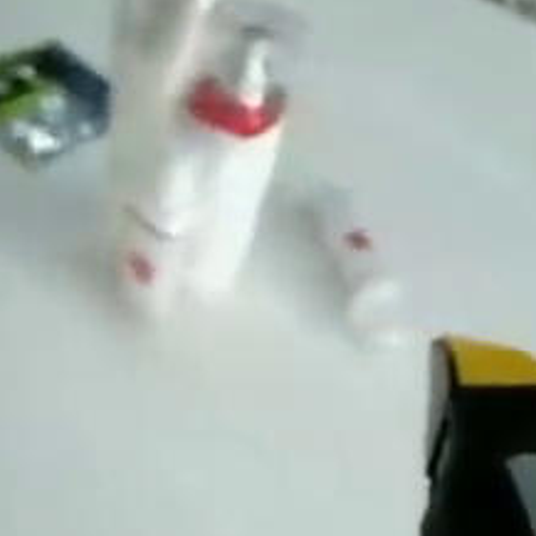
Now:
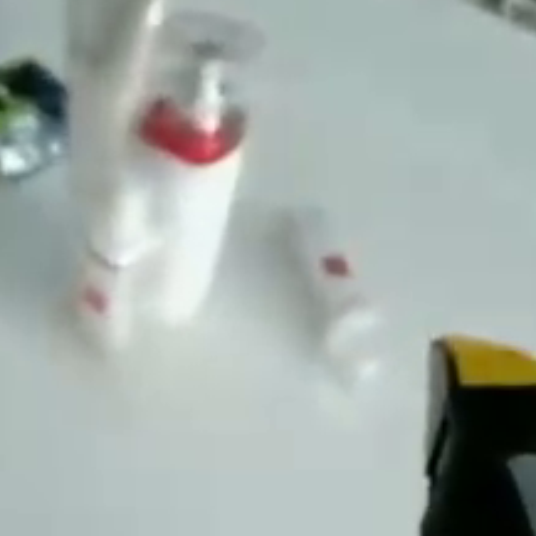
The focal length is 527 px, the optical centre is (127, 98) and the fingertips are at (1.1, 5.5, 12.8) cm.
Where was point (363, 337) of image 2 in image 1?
[384, 307]
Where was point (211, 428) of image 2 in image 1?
[246, 394]
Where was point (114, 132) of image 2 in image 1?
[162, 107]
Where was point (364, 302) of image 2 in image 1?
[385, 275]
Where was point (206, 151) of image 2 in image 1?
[250, 126]
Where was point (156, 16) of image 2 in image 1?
out of view
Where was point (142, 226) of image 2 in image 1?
[188, 196]
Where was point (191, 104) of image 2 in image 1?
[236, 83]
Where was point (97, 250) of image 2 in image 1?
[146, 219]
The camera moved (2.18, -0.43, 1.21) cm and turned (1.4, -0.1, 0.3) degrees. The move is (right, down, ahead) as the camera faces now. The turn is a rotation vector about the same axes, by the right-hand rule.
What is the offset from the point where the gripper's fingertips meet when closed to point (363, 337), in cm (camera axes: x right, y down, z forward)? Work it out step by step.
In image 1: (384, 307)
Lens distortion: too large to triangulate
Depth: about 23.7 cm
Right of the camera: about 12.4 cm
Down from the camera: about 12.6 cm
Offset = (right, down, depth) - fingertips = (12.4, 12.6, 23.7) - (1.1, 5.5, 12.8) = (11.3, 7.1, 10.9) cm
Between the fingers? no
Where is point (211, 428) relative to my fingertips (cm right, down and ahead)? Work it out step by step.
In image 1: (246, 394)
Lens distortion: too large to triangulate
Depth: about 21.8 cm
Right of the camera: about 4.1 cm
Down from the camera: about 16.1 cm
Offset = (right, down, depth) - fingertips = (4.1, 16.1, 21.8) - (1.1, 5.5, 12.8) = (3.0, 10.6, 9.0) cm
Between the fingers? no
